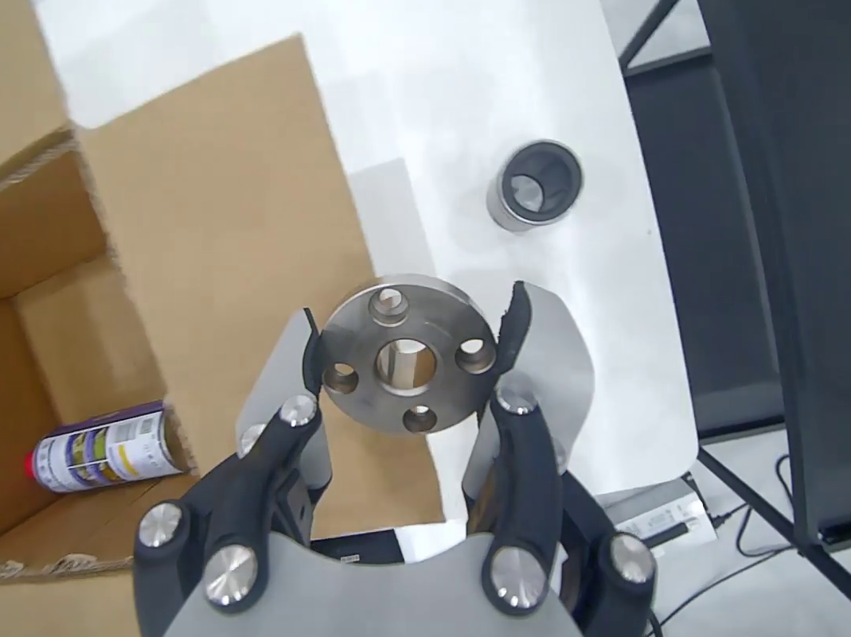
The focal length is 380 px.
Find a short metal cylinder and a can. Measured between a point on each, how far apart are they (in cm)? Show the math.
Short metal cylinder: at (544, 187), depth ≈ 28.0 cm
Can: at (134, 443), depth ≈ 31.0 cm
Offset in the image plane ≈ 38.5 cm
Depth offset = 31.0 − 28.0 = 3.0 cm
Straight-line distance = √(offset in the image plane² + depth offset²) = √(38.5² + 3.0²) = 38.6 cm
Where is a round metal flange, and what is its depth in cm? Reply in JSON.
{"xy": [409, 350], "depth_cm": 12.3}
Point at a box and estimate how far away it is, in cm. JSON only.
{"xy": [73, 274], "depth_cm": 37.0}
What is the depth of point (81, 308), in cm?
37.5
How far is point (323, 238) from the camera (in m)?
0.166
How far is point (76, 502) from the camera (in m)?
0.360
